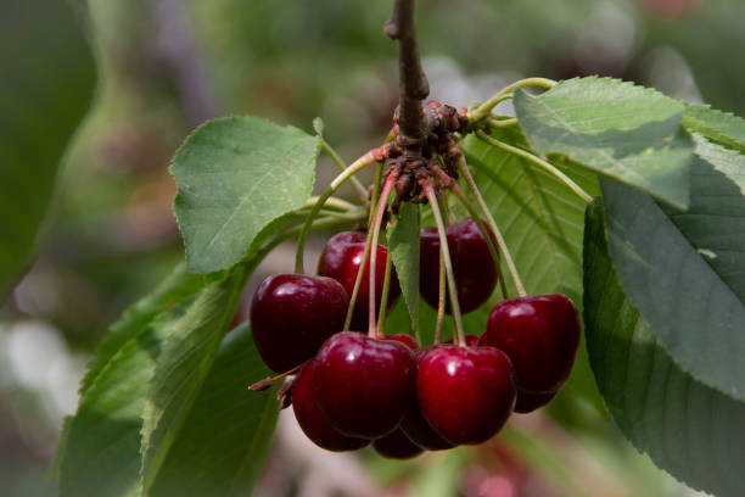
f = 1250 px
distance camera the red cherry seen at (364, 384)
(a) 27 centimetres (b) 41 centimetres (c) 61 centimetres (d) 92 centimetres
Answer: (a)
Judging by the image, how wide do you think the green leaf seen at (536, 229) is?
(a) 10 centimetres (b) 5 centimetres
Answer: (b)
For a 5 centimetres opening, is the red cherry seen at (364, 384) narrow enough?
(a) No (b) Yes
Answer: (b)
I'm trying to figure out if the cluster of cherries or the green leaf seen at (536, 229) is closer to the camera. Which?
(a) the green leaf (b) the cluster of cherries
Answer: (b)
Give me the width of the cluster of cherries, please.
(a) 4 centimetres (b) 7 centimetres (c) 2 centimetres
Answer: (b)
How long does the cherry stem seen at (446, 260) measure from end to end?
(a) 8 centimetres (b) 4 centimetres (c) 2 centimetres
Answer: (b)
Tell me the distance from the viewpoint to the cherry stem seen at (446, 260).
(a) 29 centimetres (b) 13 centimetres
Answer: (a)
